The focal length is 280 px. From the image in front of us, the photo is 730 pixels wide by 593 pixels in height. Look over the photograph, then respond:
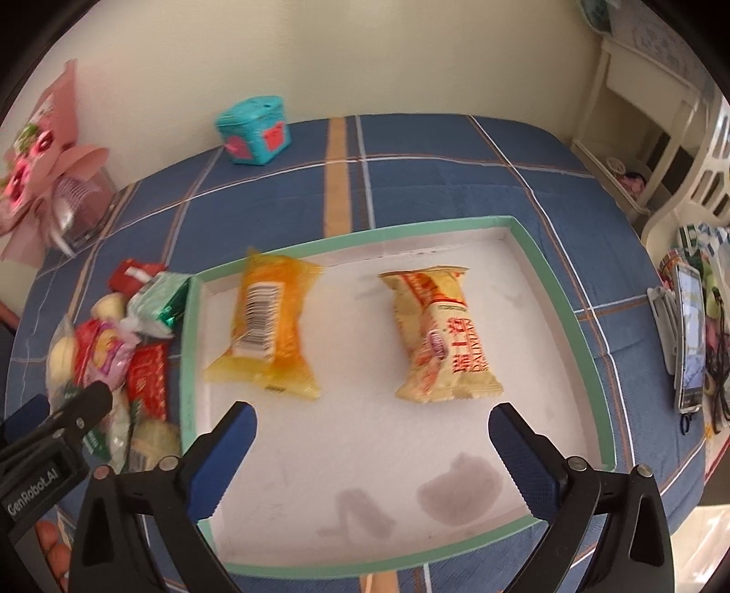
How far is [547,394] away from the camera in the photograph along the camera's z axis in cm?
16.3

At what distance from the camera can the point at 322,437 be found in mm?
167

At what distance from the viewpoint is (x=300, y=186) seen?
0.952 ft

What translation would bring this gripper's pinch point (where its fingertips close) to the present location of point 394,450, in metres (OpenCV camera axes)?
(0.014, 0.043, 0.030)

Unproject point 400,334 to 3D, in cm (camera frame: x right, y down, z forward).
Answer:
(2.1, 0.9, 19.5)

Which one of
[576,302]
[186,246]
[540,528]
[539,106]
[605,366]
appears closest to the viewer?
[540,528]

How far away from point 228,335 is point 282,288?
0.266ft

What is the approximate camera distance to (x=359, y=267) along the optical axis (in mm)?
226

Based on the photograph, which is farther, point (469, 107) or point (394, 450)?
point (469, 107)

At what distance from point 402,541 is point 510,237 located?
0.256 metres

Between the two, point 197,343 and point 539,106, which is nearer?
point 197,343

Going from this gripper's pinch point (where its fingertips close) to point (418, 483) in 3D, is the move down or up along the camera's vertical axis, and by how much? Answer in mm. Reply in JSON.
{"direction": "down", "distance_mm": 62}

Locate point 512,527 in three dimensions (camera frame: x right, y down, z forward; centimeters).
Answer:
(8.8, 12.8, 12.2)

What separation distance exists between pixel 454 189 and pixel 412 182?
0.149 ft

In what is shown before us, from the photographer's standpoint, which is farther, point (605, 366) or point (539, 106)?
point (539, 106)

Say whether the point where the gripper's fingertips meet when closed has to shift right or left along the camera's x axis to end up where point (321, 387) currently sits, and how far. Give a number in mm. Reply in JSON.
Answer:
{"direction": "left", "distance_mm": 33}

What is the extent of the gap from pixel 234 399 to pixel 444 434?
14.7 centimetres

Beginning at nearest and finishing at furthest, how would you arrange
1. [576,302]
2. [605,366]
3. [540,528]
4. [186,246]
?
[540,528] < [605,366] < [576,302] < [186,246]

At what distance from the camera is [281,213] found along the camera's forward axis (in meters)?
0.272

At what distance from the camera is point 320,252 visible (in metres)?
0.216

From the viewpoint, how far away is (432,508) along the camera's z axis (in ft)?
0.456

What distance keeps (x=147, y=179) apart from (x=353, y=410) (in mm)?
606

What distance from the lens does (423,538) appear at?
13.0 cm

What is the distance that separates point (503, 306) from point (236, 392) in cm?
21.1

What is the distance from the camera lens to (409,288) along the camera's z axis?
0.171m

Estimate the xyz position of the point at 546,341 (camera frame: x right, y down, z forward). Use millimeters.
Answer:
(133, 16, 181)

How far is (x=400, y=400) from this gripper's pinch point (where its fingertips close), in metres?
0.051
